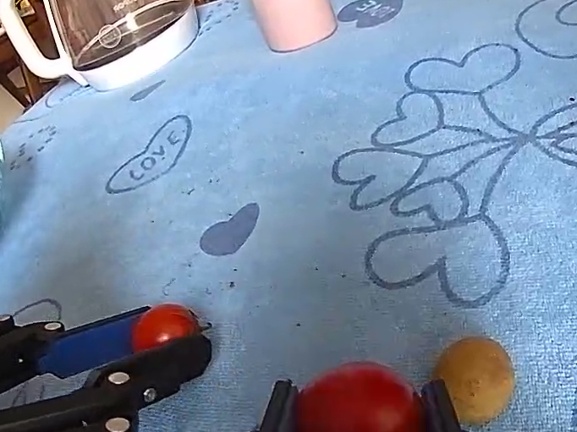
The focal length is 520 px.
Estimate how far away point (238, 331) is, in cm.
21.5
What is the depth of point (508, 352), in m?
0.176
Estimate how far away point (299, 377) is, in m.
0.191
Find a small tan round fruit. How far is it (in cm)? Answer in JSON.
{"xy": [475, 370], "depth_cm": 15.2}
